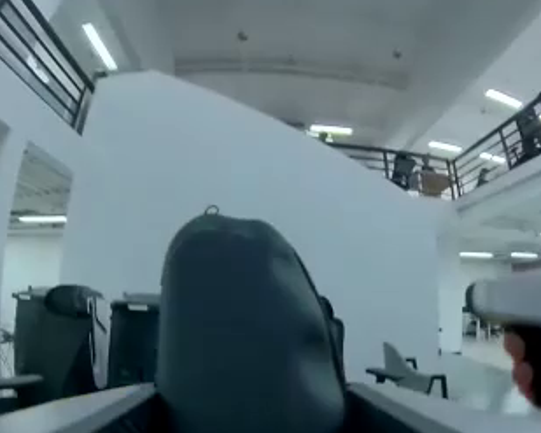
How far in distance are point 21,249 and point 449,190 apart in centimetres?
841.7

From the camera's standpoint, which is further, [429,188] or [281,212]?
[429,188]

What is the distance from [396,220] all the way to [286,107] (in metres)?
5.190

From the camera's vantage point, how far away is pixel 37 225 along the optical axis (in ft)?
12.554

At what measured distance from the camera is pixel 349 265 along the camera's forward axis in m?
2.356

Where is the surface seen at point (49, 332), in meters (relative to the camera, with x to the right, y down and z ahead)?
(-1.157, 0.568, 1.036)

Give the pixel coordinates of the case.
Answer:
(251, 407)

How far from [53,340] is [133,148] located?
6.539ft

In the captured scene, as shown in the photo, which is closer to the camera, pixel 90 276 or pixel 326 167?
pixel 90 276

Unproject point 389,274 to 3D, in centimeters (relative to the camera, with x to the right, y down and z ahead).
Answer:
(114.7, 52.9, 238.1)

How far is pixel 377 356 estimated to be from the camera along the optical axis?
6.986 feet

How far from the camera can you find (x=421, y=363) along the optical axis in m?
2.145

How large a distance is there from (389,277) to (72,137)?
3465 millimetres

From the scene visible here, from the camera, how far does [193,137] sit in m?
2.550

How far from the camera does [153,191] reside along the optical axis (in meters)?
2.364

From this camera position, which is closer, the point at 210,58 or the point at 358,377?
the point at 358,377

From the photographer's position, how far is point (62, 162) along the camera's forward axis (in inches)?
85.99

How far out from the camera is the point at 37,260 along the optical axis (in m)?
3.756
